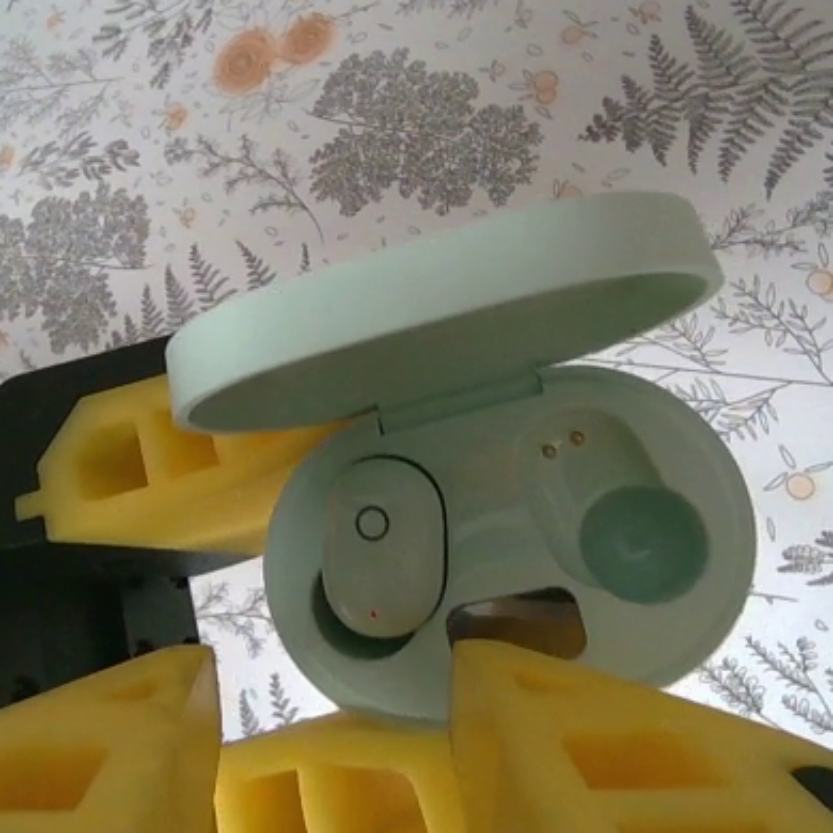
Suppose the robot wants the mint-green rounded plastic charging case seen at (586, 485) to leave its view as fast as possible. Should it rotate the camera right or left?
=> left
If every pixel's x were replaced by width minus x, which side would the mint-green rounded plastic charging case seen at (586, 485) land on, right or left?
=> left
